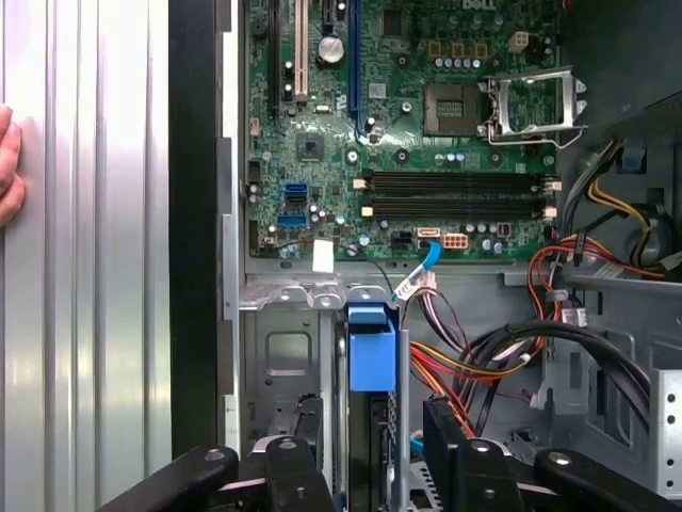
How far does the camera sit from the drive cage at (279, 364)? Estimated at 13.6 inches.
Between the blue-railed disk at (370, 364) and point (120, 143), which is at greater depth? Point (120, 143) is more distant.
Distance of point (466, 491) from the lens? The depth is 3.4 inches.
Tell me the distance between the camera and point (523, 176). It's roughly 13.0 inches from the lens.
Please tell me the depth of point (52, 393) as seen from the camera. About 13.3 inches from the camera.
does point (236, 398) exceed 11 inches in distance from the camera no
